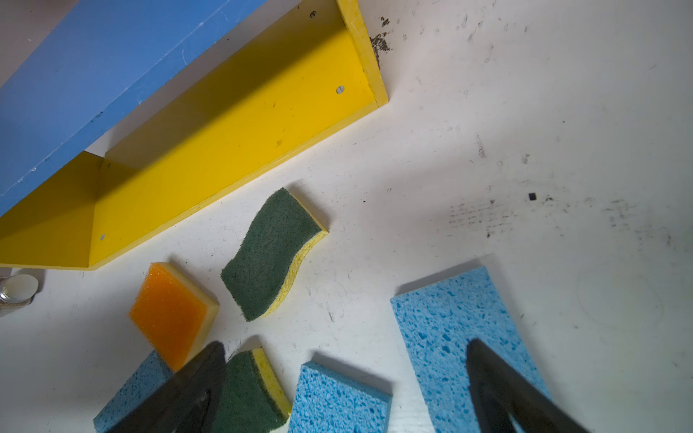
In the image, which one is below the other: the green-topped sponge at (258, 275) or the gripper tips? The gripper tips
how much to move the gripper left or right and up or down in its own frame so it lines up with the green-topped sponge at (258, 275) Left 8 centimetres, then down 7 centimetres
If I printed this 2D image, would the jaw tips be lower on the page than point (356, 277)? Yes
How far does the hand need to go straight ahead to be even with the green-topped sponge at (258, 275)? 13 centimetres
